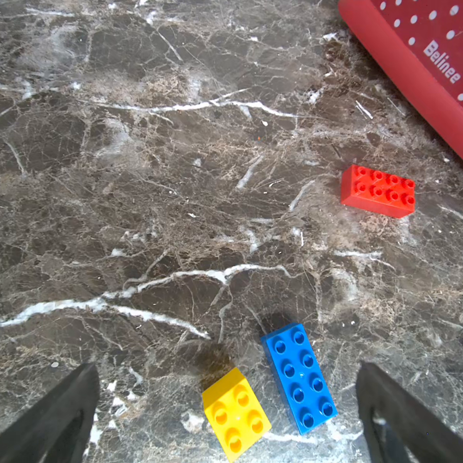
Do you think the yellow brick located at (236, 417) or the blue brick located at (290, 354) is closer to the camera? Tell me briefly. That's the yellow brick.
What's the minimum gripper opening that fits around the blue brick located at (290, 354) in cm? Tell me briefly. About 3.4 cm.
